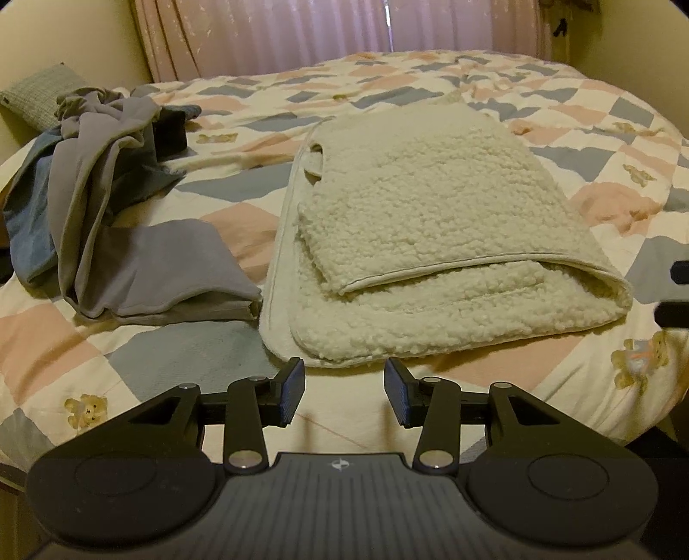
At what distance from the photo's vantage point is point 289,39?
58.34 inches

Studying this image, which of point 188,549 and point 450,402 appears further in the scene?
point 450,402

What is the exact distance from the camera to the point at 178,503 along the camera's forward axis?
4.3cm

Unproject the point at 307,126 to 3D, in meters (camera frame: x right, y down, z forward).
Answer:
(-0.067, -0.304, 0.536)

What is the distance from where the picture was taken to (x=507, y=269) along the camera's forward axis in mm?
213

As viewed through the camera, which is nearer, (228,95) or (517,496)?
(517,496)

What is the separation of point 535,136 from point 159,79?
2.166 meters

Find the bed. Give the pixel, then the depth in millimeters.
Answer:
(129,366), 231 millimeters

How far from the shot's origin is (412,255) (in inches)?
9.40

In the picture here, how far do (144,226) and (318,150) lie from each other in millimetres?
257

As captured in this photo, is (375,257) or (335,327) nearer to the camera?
(335,327)

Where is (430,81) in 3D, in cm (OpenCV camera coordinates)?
(22.7, -55.2, 69.1)

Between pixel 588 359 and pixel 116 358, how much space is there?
38.8 centimetres

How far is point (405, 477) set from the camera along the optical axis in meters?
0.054

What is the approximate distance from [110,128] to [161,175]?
0.129 meters

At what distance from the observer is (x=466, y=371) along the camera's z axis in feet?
0.632

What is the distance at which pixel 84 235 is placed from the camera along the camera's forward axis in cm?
25.9

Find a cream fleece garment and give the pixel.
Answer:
(431, 233)

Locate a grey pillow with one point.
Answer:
(39, 93)

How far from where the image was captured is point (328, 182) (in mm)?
323
